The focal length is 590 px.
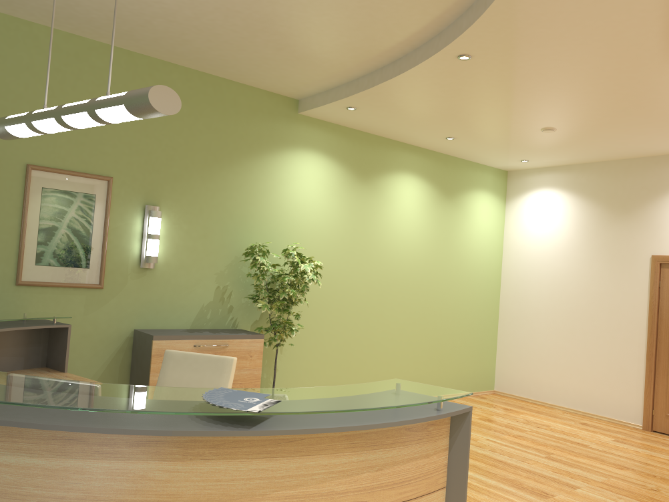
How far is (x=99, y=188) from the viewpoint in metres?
5.24

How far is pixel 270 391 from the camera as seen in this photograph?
7.65 ft

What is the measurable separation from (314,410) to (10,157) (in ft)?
13.0

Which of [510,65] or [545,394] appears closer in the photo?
[510,65]

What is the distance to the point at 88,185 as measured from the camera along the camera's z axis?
5.18 meters

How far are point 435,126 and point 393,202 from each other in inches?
47.6

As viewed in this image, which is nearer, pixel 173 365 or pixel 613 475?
pixel 173 365

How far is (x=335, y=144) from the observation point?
271 inches

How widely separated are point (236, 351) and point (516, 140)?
4.11 meters

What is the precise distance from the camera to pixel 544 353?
27.1ft

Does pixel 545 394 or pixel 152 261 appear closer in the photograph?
pixel 152 261

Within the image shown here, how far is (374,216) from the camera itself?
7295 millimetres

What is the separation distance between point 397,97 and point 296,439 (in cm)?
428

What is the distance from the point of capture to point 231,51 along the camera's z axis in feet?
17.2

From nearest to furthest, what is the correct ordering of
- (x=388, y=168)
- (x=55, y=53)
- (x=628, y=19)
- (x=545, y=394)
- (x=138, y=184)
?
(x=628, y=19) < (x=55, y=53) < (x=138, y=184) < (x=388, y=168) < (x=545, y=394)

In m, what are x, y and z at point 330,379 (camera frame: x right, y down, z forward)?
(-0.05, 1.49, 6.90)

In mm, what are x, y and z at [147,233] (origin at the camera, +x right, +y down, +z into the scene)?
(-1710, -158, 5410)

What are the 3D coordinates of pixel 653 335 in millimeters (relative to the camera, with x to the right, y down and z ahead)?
(3850, 1024, 7144)

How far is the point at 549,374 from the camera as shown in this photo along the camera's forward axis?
8.19 meters

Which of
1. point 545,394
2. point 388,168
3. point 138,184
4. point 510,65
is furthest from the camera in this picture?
point 545,394

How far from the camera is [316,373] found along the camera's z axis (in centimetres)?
677

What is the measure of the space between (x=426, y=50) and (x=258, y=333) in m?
3.17

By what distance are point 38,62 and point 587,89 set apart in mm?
4647
